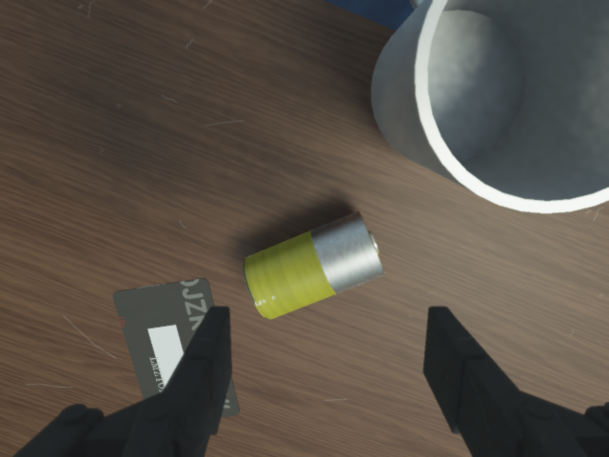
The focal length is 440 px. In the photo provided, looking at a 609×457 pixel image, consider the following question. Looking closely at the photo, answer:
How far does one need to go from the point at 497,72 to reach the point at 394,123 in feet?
0.254

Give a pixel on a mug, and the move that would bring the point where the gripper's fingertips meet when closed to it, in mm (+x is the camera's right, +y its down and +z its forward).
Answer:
(502, 98), offset (84, -94, 69)

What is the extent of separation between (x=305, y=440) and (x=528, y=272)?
0.514 feet

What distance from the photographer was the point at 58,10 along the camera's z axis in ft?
0.672

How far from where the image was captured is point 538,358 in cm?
24.0

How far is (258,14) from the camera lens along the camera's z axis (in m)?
0.202

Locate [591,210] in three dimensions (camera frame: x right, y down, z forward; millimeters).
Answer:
(143, -9, 218)

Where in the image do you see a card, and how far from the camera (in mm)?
[165,330], 243 mm

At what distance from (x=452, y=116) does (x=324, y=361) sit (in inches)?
5.69

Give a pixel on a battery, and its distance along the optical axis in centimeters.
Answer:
[312, 267], 19.7 centimeters

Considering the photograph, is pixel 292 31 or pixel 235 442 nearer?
pixel 292 31

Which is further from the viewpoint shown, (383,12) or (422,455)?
(422,455)

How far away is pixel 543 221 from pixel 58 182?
0.247m

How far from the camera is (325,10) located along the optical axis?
0.200 meters

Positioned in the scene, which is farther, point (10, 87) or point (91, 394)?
point (91, 394)

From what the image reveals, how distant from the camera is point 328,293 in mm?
205

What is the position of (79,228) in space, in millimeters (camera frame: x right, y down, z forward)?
(-118, 0, 231)

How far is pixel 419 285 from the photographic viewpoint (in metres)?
0.232

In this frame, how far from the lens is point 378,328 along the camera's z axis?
23.9 cm

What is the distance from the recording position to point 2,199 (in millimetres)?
229
